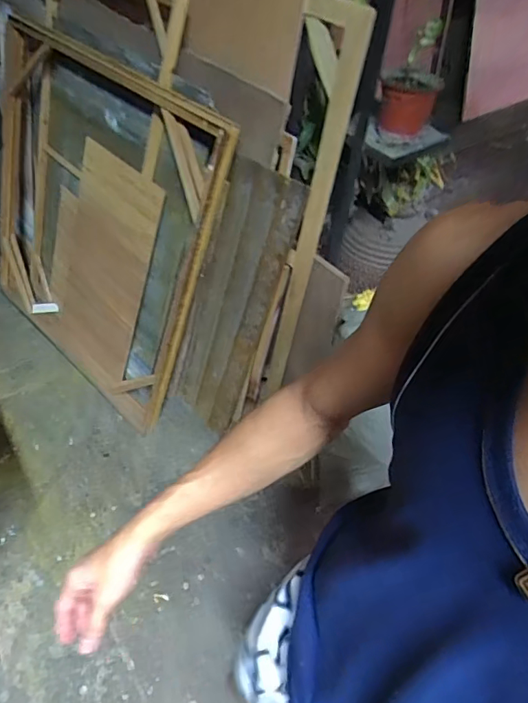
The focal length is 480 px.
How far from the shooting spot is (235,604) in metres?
1.319

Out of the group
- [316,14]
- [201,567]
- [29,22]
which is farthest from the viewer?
[29,22]

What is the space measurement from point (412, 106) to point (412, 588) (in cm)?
102.3

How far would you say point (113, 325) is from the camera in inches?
68.73

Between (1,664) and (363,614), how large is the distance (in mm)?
1228

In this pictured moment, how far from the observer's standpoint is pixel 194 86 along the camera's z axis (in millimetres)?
1282

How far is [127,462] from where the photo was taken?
5.267ft

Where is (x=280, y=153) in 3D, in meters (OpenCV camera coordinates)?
(0.041, -0.503, 1.220)

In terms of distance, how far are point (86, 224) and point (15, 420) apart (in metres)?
0.738

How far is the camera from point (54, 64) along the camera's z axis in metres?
1.489

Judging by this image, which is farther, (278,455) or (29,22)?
(29,22)

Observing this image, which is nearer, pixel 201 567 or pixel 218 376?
pixel 201 567

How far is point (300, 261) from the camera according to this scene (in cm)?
135.9

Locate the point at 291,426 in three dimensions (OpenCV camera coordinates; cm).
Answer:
(2.8, 7.5, 47.8)

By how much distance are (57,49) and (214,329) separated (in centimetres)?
97.9

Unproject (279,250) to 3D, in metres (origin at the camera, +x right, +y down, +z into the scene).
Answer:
(0.042, -0.273, 1.301)

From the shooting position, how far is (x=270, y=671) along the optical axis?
2.063 feet

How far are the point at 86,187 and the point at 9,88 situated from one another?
1.661 feet

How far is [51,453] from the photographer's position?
161.6cm

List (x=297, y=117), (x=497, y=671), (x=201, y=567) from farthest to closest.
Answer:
1. (x=201, y=567)
2. (x=297, y=117)
3. (x=497, y=671)

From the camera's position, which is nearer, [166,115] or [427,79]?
[427,79]

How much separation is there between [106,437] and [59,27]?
132.2 cm

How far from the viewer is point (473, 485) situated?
0.239m
